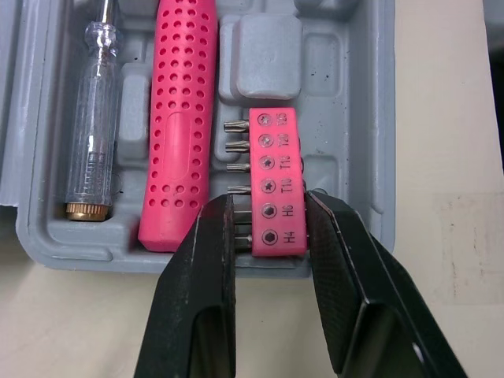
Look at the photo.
1. What's the grasp width for the pink bit holder?
16mm.
2. What length does the pink bit holder have?
A: 48mm B: 24mm
A
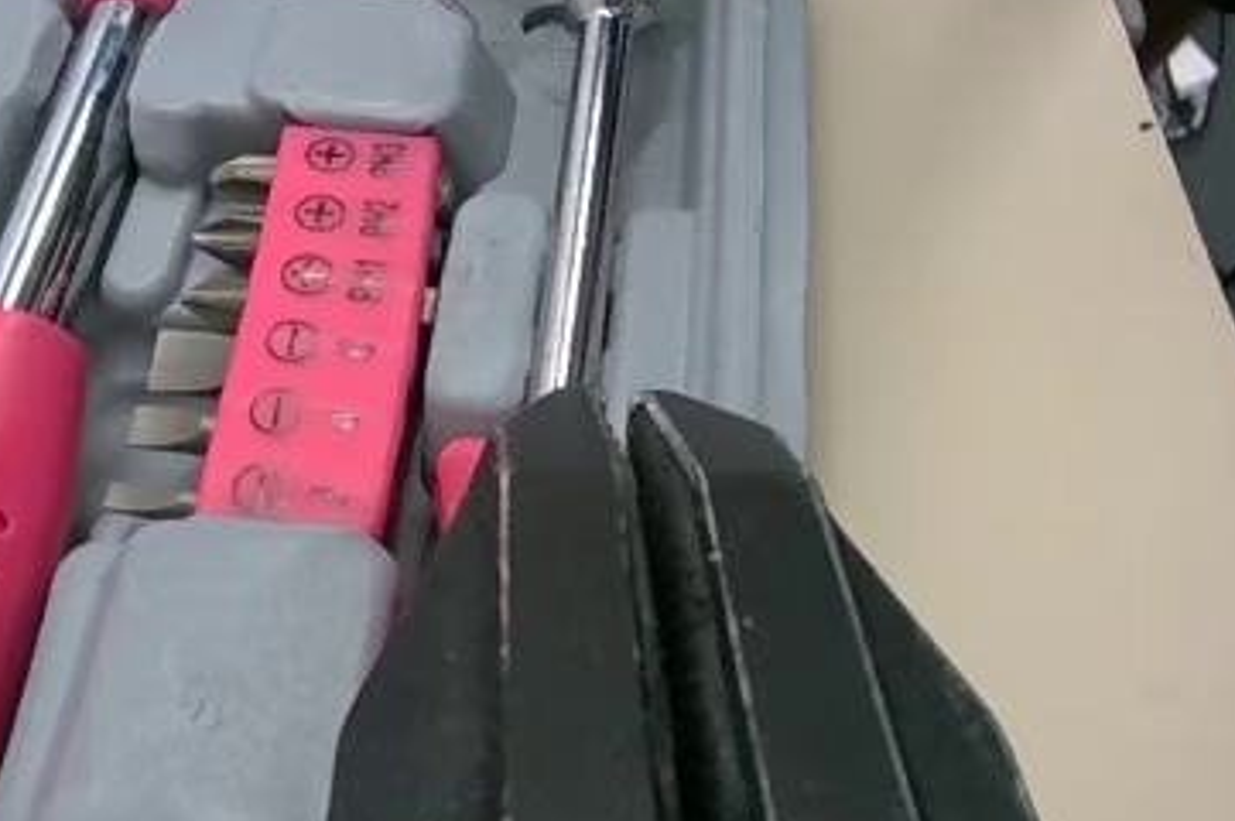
3. What's the grasp width for the pink bit strip?
A: 33mm B: 16mm
B
